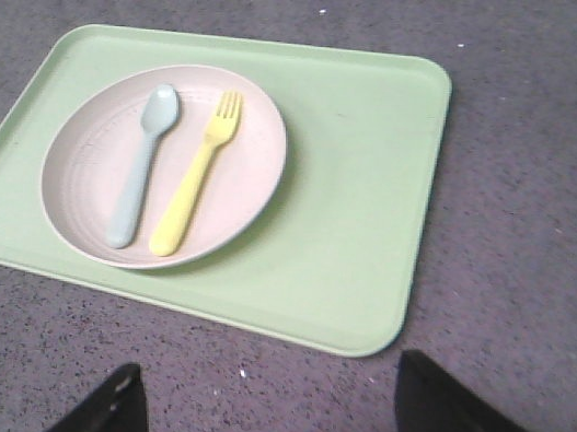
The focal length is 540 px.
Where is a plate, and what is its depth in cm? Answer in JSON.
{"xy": [89, 159], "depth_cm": 47.4}
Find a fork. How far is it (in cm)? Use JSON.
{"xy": [166, 237], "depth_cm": 40.7}
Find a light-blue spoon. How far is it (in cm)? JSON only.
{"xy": [160, 115], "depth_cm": 48.1}
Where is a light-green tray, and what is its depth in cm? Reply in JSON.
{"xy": [318, 273], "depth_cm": 38.1}
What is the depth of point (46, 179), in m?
0.44
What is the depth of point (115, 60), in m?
0.54
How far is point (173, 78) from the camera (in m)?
0.49
